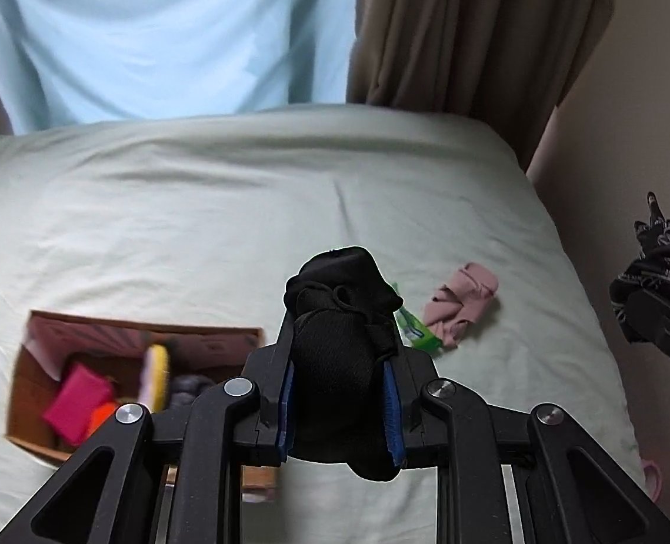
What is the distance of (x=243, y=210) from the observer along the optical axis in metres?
0.553

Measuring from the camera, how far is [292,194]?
1.900 feet

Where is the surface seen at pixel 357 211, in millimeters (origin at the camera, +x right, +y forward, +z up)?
(35, 568, 96)

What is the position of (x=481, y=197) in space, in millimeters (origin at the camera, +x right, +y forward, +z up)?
(265, 607, 131)

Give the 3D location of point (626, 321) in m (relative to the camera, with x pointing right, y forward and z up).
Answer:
(0.116, 0.110, -0.024)

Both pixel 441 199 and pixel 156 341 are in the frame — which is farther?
pixel 441 199

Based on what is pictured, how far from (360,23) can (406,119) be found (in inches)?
8.67

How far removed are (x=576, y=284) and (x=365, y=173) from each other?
16.36 inches

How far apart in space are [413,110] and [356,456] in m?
0.768

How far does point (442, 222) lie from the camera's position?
1.865 feet

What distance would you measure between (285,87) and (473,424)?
0.975 m

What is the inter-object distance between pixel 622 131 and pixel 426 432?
75.8cm

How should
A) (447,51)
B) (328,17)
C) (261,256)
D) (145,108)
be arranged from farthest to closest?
(145,108), (328,17), (447,51), (261,256)

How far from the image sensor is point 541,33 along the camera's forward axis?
1.906ft

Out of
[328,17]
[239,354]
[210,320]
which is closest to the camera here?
[239,354]

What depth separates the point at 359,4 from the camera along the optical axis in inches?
22.13

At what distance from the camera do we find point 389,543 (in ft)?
0.987

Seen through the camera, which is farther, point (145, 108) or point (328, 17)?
point (145, 108)

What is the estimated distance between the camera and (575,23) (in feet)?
1.647

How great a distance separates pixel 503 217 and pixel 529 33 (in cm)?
45.2

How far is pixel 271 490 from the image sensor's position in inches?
12.85

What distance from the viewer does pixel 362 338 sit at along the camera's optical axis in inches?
3.93

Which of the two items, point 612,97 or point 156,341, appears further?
point 612,97
